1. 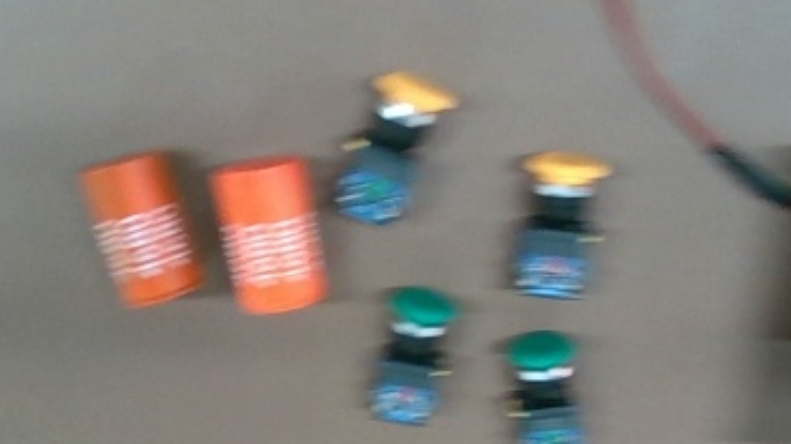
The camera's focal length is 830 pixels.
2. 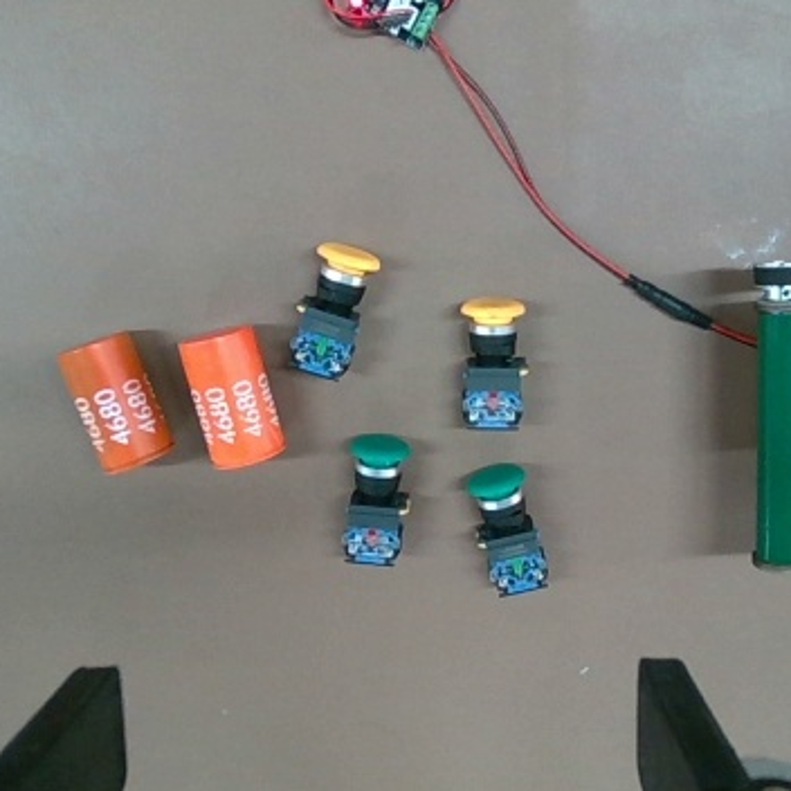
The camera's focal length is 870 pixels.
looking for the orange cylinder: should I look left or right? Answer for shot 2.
left
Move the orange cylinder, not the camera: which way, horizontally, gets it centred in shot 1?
right
